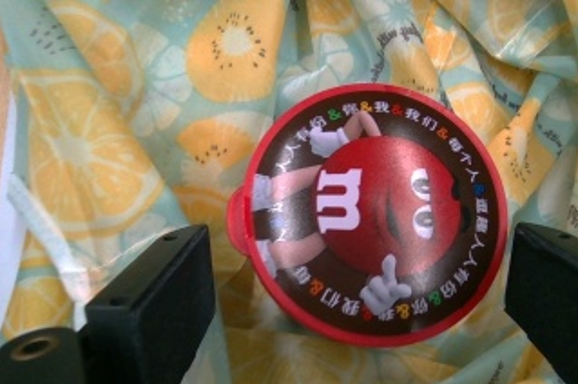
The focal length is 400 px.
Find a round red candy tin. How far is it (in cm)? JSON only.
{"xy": [366, 214], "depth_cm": 8.7}
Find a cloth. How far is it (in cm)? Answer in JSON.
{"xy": [156, 82], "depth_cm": 15.6}
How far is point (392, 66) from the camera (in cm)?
15.9
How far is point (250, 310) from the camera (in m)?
0.14
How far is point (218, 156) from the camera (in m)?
0.15
